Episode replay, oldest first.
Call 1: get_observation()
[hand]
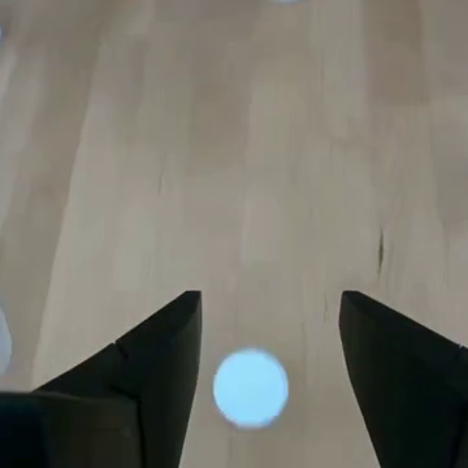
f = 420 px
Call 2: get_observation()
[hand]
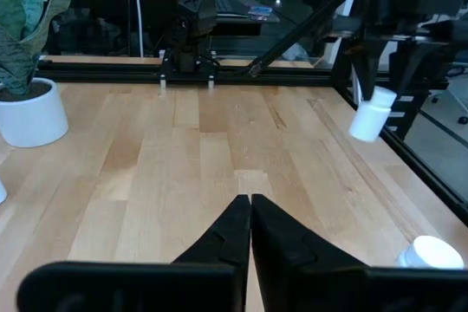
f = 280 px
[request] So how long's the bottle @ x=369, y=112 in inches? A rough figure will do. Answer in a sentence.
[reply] The longest measurement of the bottle @ x=369, y=112 is around 3 inches.
